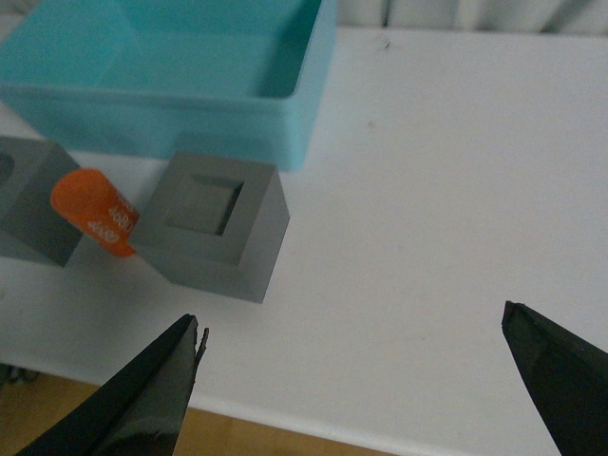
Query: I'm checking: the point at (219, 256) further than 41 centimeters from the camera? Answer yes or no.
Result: No.
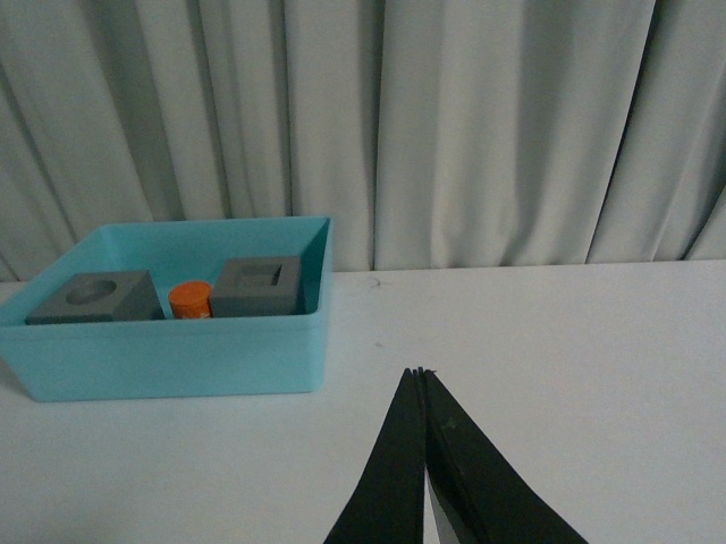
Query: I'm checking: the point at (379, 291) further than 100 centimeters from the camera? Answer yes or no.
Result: No.
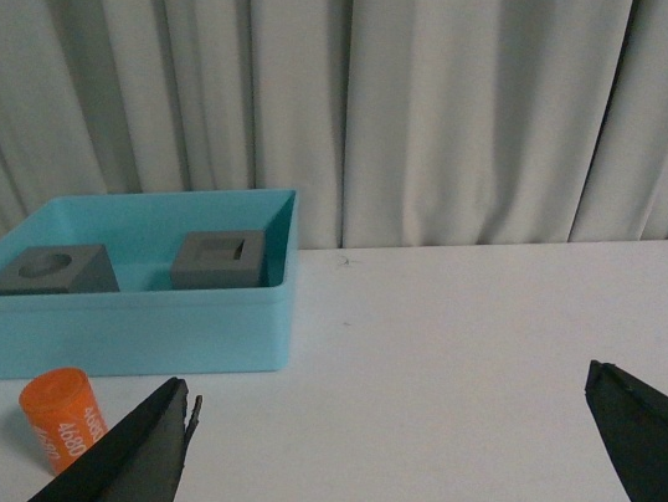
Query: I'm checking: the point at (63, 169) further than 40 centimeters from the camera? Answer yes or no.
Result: Yes.
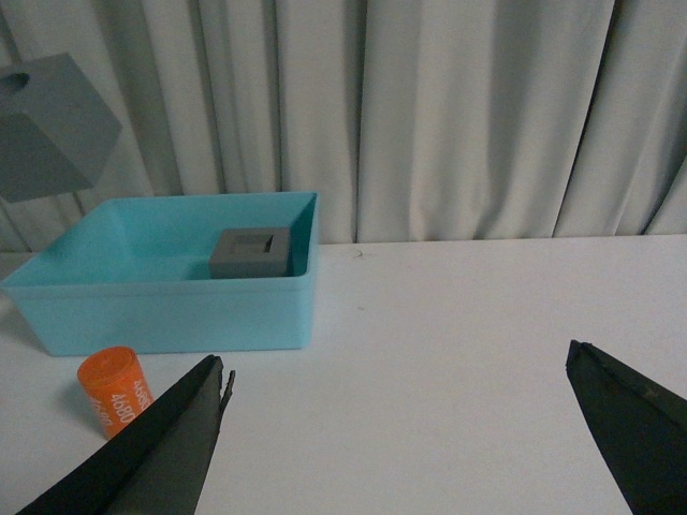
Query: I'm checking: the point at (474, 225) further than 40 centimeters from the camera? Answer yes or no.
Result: Yes.
